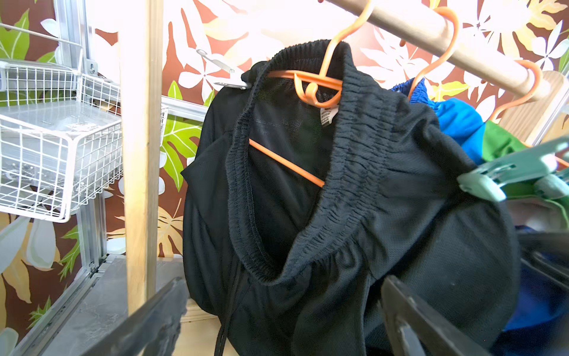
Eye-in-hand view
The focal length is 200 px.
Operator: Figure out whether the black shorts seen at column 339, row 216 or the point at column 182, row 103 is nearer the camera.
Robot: The black shorts seen at column 339, row 216.
